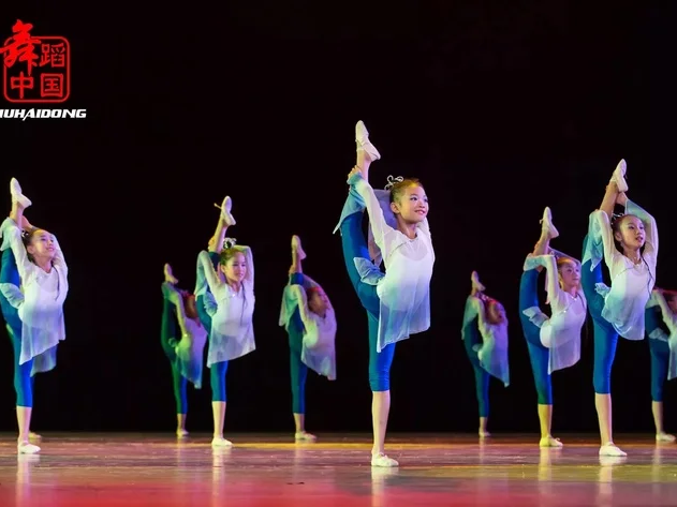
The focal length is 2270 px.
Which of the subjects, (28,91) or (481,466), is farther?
(28,91)

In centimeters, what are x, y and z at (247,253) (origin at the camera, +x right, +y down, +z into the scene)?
(-64, 0, 1597)

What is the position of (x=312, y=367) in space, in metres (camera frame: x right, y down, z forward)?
(-0.21, 0.93, 18.48)

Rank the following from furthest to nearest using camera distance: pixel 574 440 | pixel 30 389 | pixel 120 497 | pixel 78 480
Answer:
pixel 574 440, pixel 30 389, pixel 78 480, pixel 120 497

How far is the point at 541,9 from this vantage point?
803 inches

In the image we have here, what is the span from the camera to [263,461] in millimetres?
12092

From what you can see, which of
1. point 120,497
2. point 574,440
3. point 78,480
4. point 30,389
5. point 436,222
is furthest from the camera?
point 436,222

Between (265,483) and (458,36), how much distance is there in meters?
11.6

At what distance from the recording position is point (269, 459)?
41.0ft

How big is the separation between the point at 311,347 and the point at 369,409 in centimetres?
245

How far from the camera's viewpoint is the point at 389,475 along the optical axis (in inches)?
400

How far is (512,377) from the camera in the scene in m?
20.8

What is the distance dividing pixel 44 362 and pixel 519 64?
220 inches

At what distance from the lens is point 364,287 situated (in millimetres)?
11223

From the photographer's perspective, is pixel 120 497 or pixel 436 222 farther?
pixel 436 222

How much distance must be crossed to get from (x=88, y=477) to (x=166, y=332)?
30.5 feet

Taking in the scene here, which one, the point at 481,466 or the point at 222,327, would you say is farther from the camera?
the point at 222,327

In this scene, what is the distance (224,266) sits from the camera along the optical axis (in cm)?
1591

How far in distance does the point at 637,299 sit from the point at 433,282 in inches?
303

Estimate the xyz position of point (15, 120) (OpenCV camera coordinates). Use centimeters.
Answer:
(-293, -121, 2061)

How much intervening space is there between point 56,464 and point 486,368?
306 inches

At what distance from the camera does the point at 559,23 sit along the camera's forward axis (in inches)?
803

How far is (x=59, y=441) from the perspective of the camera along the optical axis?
16.8 meters
